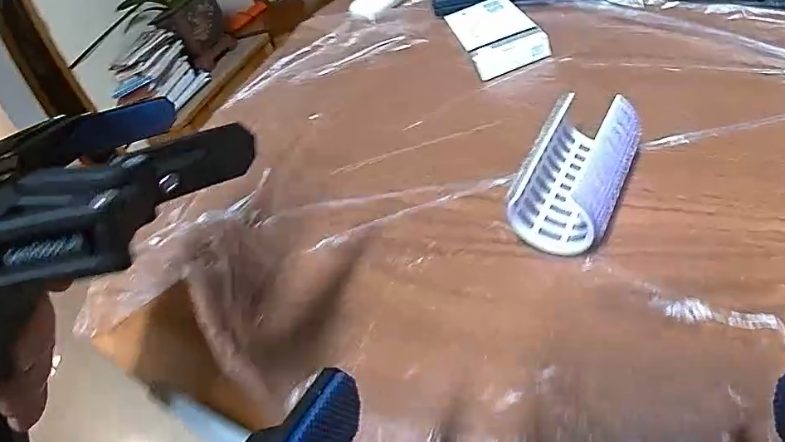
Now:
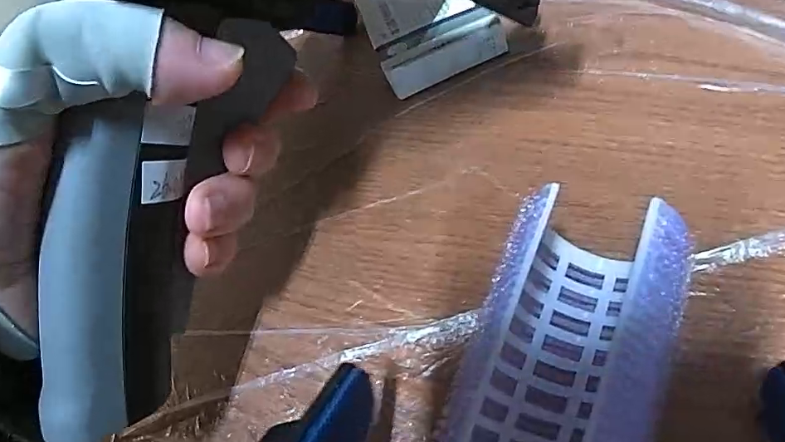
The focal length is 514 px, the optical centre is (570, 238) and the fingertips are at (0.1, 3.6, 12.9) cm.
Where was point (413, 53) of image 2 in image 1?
[493, 52]
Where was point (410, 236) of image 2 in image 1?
[489, 143]
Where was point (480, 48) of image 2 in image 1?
[533, 51]
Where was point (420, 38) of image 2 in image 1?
[497, 45]
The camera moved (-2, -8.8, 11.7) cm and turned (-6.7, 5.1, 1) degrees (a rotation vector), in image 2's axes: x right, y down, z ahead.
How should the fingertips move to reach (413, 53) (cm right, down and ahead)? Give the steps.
In image 1: (493, 52)
Lens distortion: noticeable, but triangulation still works here
With the camera's turn undone = (493, 52) rotated by (6.7, -5.1, -1) degrees = (436, -22)
Disparity in y = -22 − 53 = -75 px
Pixels from centre = -22 − 238 = -260 px
Depth = (focal length × move down − pixels from centre × move ahead) ÷ disparity = (514 × (-8.8) − (-260) × 11.7) ÷ (-75) = (-4523.2 − (-3042)) ÷ (-75) = -1481.2 ÷ (-75) = 19.7 cm
Right of the camera ≈ -6.5 cm
Down from the camera ≈ -7.7 cm
Offset = (right, down, depth) − fingertips = (-6.5, -7.7, 19.7) − (0.1, 3.6, 12.9) = (-6.6, -11.3, 6.8) cm
Between the fingers? no
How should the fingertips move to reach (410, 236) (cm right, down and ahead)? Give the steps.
In image 1: (489, 143)
Lens distortion: small
With the camera's turn undone = (489, 143) rotated by (6.7, -5.1, -1) degrees = (436, 79)
Disparity in y = 79 − 236 = -157 px
Pixels from centre = 79 − 238 = -159 px
Depth = (focal length × move down − pixels from centre × move ahead) ÷ disparity = (514 × (-8.8) − (-159) × 11.7) ÷ (-157) = (-4523.2 − (-1860.3)) ÷ (-157) = -2662.9 ÷ (-157) = 17.0 cm
Right of the camera = (x − centre x) × depth ÷ focal length = (410 − 570) × 17.0 ÷ 514 = -5.3 cm
Down from the camera = (y − centre y) × depth ÷ focal length = (236 − 238) × 17.0 ÷ 514 = -0.1 cm
Offset = (right, down, depth) − fingertips = (-5.3, -0.1, 17.0) − (0.1, 3.6, 12.9) = (-5.4, -3.7, 4.1) cm
Between the fingers? no
